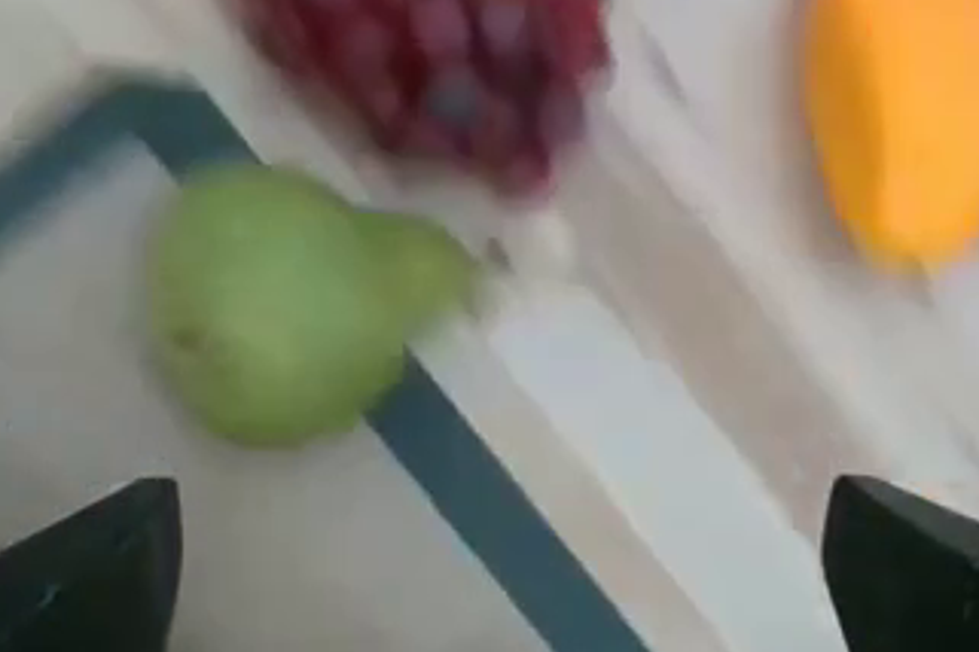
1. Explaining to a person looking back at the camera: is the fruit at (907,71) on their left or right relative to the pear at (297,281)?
left
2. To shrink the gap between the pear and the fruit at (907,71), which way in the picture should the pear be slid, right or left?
right
